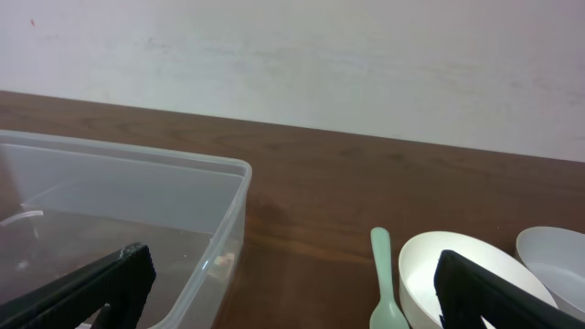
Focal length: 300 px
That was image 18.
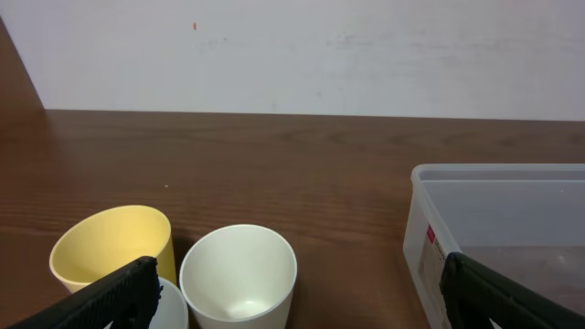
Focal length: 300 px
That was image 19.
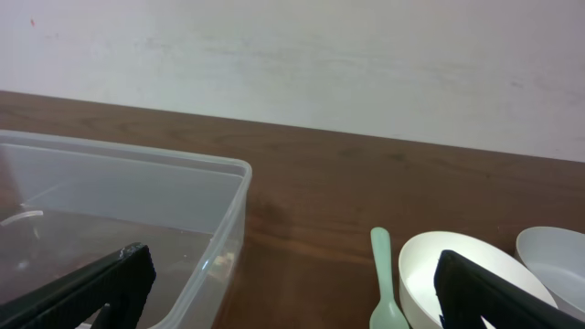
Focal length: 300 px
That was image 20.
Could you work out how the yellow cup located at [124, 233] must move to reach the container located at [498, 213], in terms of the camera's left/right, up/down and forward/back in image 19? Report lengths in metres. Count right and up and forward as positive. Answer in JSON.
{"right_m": 0.348, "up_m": 0.009, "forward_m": 0.050}
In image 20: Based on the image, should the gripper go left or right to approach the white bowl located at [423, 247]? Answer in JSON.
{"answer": "right"}
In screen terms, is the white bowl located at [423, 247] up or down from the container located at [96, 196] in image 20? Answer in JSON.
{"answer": "down"}
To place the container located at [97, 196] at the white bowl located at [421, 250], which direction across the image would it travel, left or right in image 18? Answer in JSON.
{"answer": "right"}
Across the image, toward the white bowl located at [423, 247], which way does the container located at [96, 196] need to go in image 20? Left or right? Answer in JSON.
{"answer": "right"}
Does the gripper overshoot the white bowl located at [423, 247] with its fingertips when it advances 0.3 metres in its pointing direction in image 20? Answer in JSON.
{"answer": true}
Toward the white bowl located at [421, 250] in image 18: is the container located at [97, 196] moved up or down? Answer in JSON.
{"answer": "down"}
